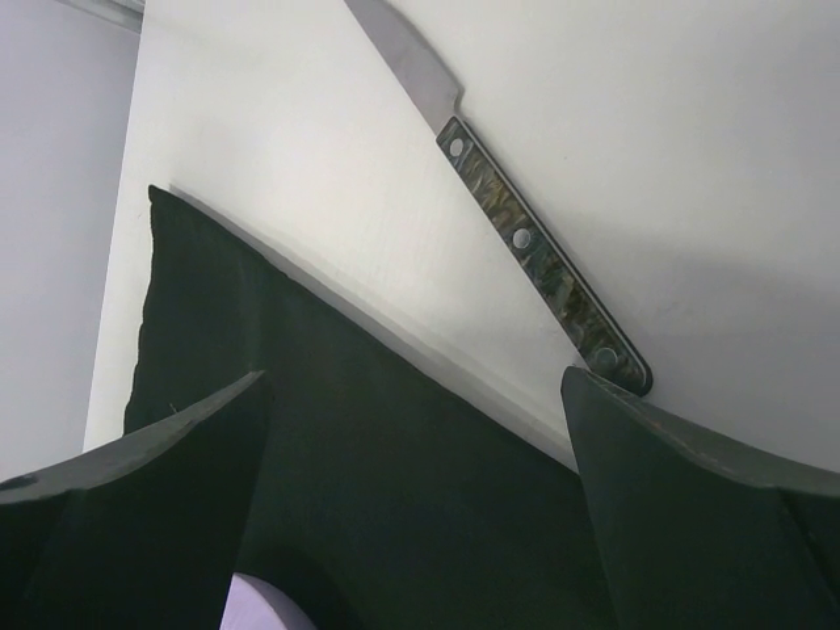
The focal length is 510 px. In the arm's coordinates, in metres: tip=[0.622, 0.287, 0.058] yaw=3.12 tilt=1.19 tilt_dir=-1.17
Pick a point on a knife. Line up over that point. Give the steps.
Knife: at (427, 79)
Spot straight below the gripper: (495, 382)
Offset right in the image ≈ -0.027 m
Offset up in the image ≈ 0.120 m
Image right, in the arm's axes = (cos(yaw), sin(yaw)) = (cos(3.12), sin(3.12)) = (-1.000, 0.022)
Image up, in the arm's axes = (-sin(yaw), cos(yaw)) = (-0.022, -1.000)
Move = offset right × image right + offset up × image up = -0.027 × (-1.000, 0.022) + 0.120 × (-0.022, -1.000) = (0.024, -0.121) m
Target = tip + move = (0.622, 0.287) + (0.024, -0.121) = (0.646, 0.166) m
Length of the move = √(0.024² + (-0.121)²) = 0.123 m
Lined up before the move (within 0.02 m)? 0.123 ≥ 0.02, so no
